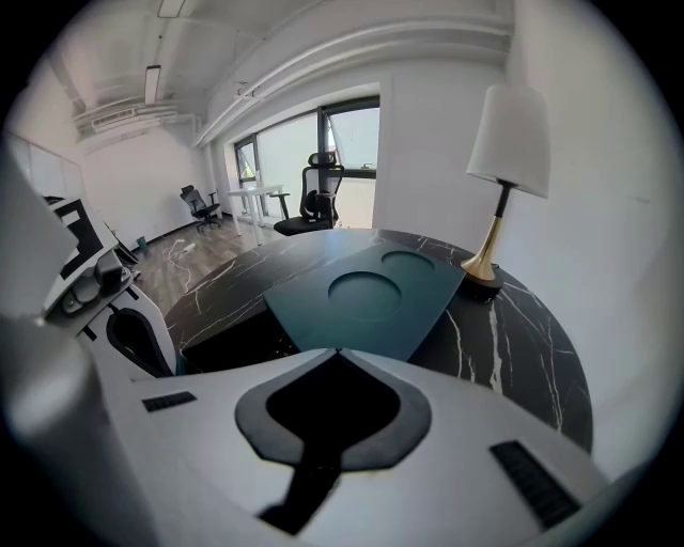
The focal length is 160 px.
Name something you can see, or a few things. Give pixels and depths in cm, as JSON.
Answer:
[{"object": "raised lid", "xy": [364, 290], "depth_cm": 18.0}]

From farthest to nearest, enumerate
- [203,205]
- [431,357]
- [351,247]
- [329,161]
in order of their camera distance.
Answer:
[203,205], [329,161], [351,247], [431,357]

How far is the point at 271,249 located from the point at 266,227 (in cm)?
294.8

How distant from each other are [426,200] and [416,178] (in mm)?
208

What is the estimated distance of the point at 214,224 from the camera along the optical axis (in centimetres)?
337.4

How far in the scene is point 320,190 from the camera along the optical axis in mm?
1797

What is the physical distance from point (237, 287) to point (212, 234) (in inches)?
143.53

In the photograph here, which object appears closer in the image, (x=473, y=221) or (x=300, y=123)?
(x=473, y=221)

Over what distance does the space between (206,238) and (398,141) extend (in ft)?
11.55

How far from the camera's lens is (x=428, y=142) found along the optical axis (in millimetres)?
1020

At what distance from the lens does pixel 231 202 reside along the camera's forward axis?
2525 mm

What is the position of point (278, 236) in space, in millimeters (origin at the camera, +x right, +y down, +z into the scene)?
(-1053, -565, 2511)

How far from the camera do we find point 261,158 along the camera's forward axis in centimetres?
258.3

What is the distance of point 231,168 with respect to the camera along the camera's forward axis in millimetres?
2906

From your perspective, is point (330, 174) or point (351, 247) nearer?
point (351, 247)

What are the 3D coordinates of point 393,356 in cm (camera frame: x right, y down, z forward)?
(3.9, 6.5, 11.2)

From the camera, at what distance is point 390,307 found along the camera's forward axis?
157 mm

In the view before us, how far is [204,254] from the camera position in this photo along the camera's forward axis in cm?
204.2
